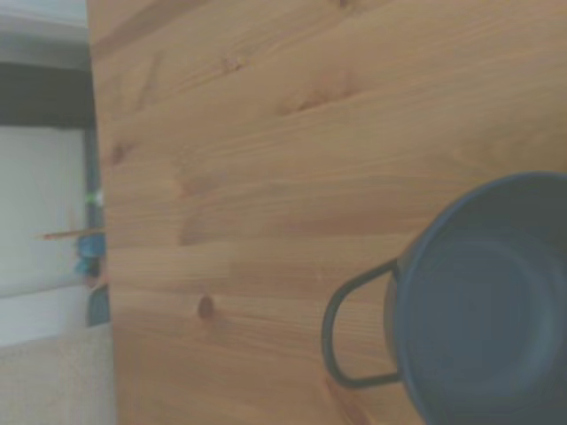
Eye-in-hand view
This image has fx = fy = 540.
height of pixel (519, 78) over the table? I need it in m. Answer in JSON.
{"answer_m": 0.000}
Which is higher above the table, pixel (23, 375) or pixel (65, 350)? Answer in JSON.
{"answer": "pixel (23, 375)"}
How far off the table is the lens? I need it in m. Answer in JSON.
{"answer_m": 0.293}
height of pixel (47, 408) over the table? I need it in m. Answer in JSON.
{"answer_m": 0.070}
